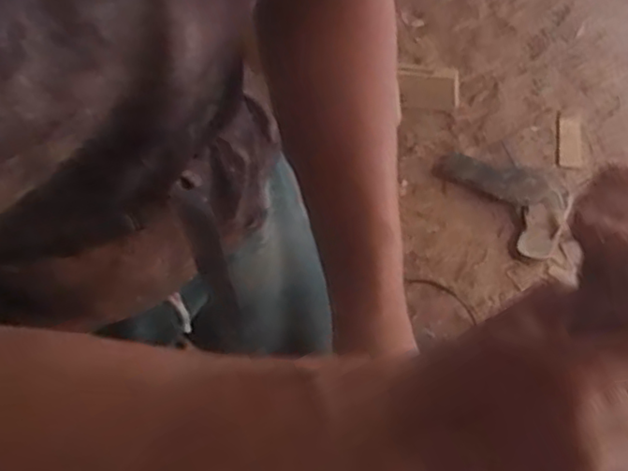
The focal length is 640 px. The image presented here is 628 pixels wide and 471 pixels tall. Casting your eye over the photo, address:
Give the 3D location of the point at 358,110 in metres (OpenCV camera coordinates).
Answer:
(0.031, -0.074, 0.397)

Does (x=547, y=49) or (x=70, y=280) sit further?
(x=547, y=49)

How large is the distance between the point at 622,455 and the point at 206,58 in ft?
0.900

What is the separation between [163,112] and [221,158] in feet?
0.557

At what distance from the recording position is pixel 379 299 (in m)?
0.381

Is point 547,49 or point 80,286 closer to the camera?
point 80,286

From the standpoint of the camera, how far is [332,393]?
0.920ft

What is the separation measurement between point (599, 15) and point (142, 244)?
167.4cm

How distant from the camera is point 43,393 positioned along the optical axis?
27.6 cm

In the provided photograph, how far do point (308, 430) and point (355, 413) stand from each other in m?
0.020

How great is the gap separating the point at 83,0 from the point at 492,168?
4.339 ft

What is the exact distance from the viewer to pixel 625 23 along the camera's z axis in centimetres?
174.9

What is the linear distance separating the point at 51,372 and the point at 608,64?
1705 mm

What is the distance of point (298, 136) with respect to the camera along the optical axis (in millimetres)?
424

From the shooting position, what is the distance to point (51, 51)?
11.42 inches

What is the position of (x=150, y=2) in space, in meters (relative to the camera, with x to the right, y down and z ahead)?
(-0.062, -0.095, 0.301)

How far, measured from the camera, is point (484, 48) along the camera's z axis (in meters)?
1.749

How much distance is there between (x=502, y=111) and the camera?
1.609m

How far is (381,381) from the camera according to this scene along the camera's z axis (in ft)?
0.910

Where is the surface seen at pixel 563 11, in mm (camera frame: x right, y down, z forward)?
(708, -632, 1746)
